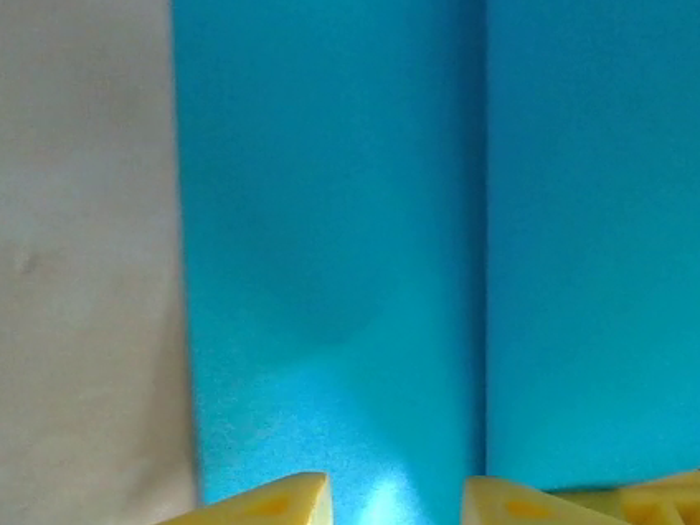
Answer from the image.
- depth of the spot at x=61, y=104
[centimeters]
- 7.1 cm.
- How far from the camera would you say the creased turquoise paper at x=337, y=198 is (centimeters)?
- 10.1 cm.
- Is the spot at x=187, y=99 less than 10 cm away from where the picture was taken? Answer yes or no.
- Yes.
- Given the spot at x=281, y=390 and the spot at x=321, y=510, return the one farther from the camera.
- The spot at x=281, y=390.
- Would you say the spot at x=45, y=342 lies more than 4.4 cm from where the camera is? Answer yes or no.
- Yes.
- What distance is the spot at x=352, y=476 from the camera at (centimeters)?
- 12.4 cm.
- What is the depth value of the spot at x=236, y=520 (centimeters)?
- 7.6 cm.
